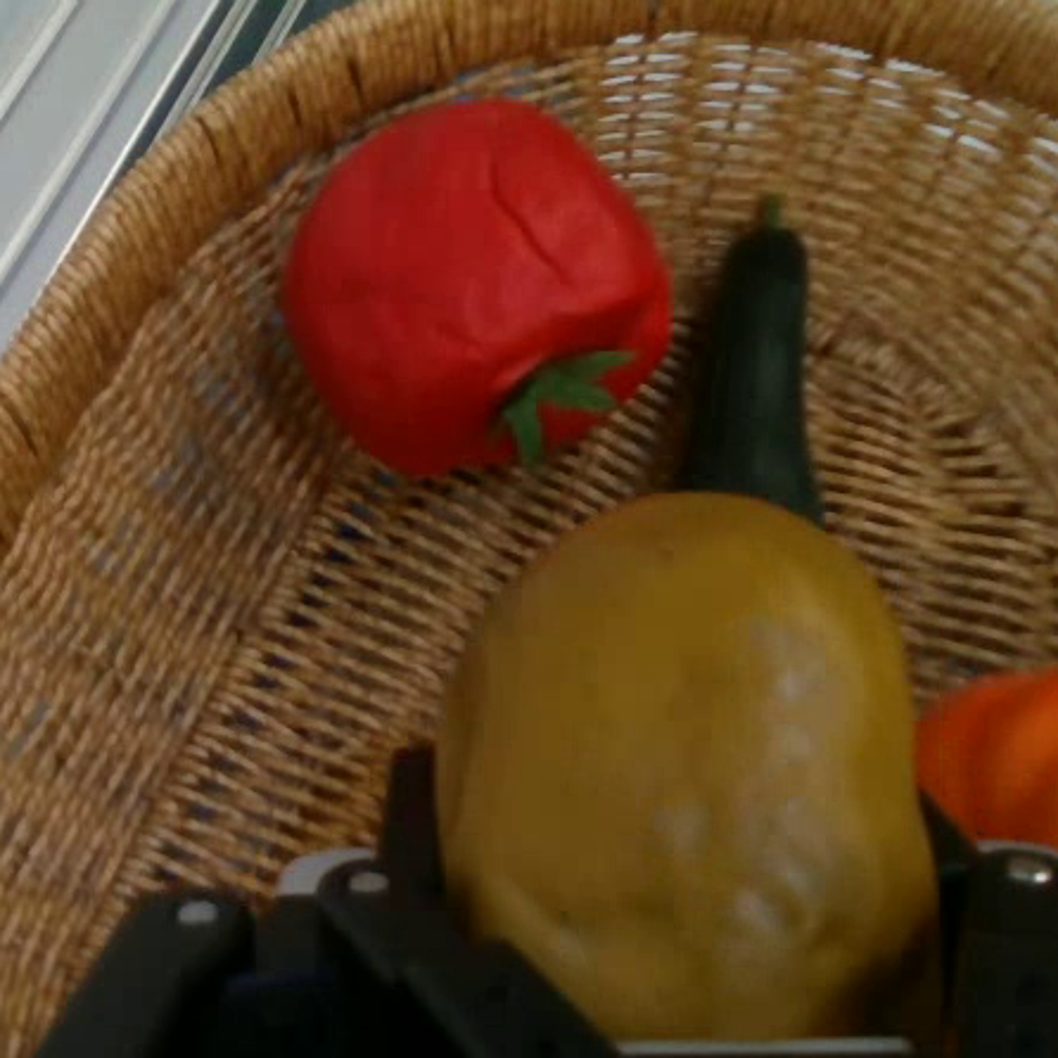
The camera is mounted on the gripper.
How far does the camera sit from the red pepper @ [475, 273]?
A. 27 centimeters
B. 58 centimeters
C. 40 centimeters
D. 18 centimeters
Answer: A
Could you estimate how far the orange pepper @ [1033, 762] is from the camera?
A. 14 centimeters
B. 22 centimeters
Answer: B
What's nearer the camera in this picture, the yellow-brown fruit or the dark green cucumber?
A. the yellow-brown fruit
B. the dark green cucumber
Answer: A
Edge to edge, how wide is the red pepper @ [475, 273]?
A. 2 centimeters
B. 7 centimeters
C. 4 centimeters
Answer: B
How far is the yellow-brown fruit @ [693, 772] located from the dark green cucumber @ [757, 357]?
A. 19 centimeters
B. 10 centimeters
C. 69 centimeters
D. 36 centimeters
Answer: A
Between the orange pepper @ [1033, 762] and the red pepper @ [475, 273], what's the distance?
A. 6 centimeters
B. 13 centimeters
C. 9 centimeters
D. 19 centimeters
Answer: B
